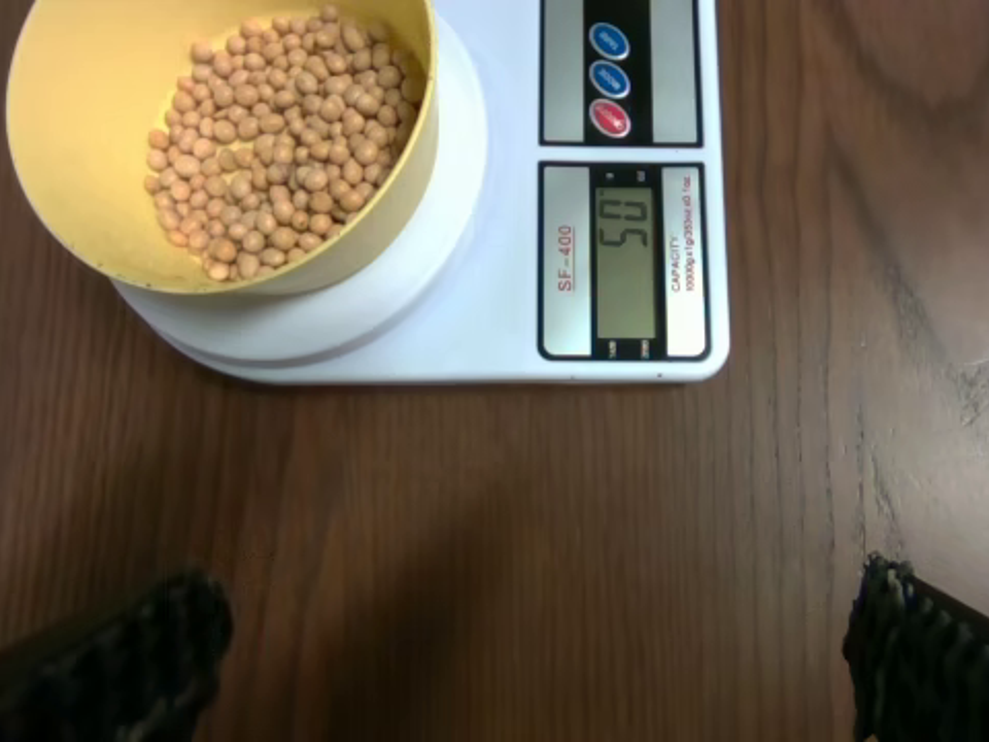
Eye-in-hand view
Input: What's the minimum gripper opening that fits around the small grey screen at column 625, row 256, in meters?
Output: around 0.019 m
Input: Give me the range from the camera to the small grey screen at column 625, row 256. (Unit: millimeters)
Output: around 217 mm
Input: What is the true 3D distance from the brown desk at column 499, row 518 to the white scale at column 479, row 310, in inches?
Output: around 2.7 in
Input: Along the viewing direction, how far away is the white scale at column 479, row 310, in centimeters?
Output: around 21.5 cm
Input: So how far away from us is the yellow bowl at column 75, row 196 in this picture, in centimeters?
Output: around 18.4 cm
